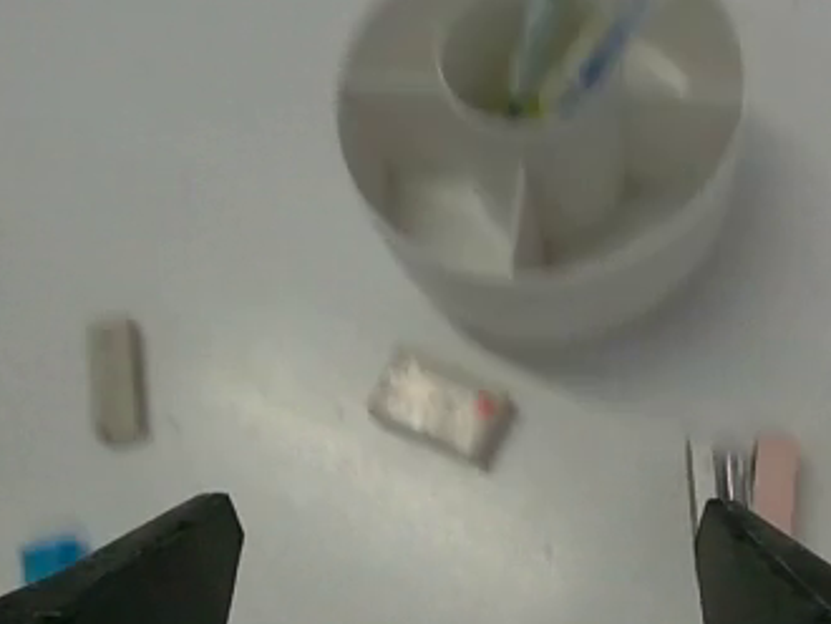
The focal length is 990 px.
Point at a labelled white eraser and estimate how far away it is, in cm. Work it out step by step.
Location: (117, 381)
Endpoints: (113, 317), (121, 443)
Size in pixels = sqrt((121 - 113)^2 + (443 - 317)^2) = 126 px
True size ≈ 5.6 cm
Depth = focal length * true size / size in pixels = 990 * 5.6 / 126 = 44.0 cm
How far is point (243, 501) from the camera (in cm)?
41.2
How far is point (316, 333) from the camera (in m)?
0.426
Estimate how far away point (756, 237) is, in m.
0.410
